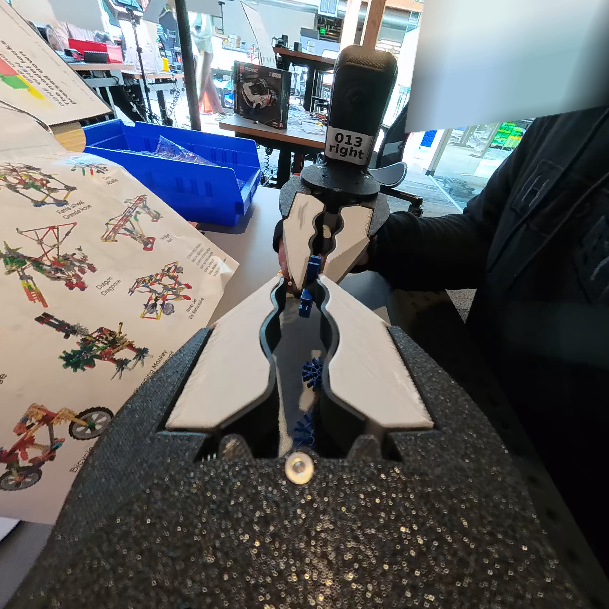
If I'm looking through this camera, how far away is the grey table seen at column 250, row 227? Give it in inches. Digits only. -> 18.8
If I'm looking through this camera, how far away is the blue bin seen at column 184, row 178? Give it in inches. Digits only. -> 15.9
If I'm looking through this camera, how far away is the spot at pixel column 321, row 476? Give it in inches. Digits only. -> 2.0
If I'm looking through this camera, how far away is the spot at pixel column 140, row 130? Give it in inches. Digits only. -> 20.9
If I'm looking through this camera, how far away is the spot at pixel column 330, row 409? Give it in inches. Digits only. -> 2.8
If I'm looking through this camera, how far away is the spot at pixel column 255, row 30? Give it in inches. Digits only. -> 61.8
